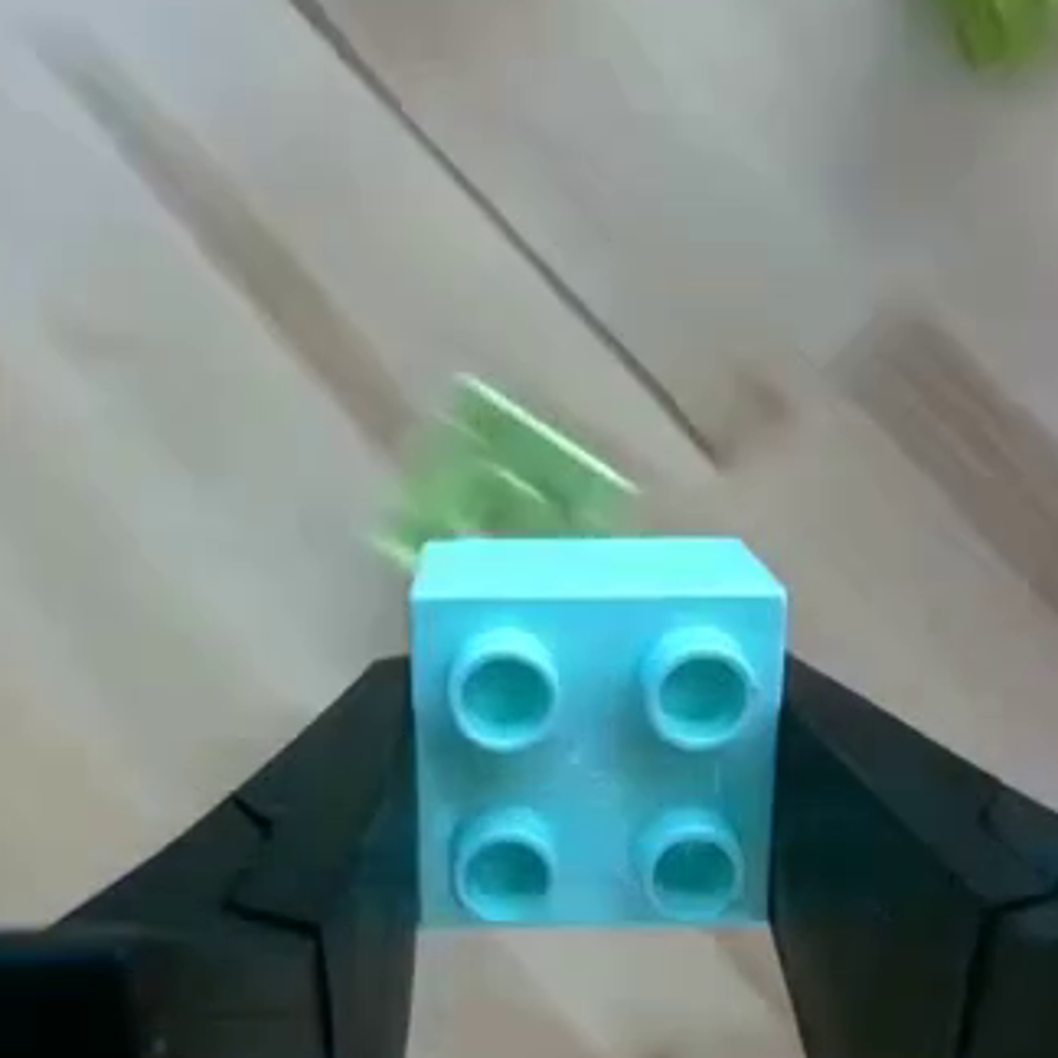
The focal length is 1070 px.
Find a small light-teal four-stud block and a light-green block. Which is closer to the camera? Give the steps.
Small light-teal four-stud block: at (602, 765), depth ~ 9.1 cm
Light-green block: at (501, 481), depth ~ 17.9 cm
Depths: 9.1 < 17.9
Closer to the camera: small light-teal four-stud block
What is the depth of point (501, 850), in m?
0.092
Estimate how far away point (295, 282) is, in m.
0.206
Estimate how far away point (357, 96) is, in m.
0.202
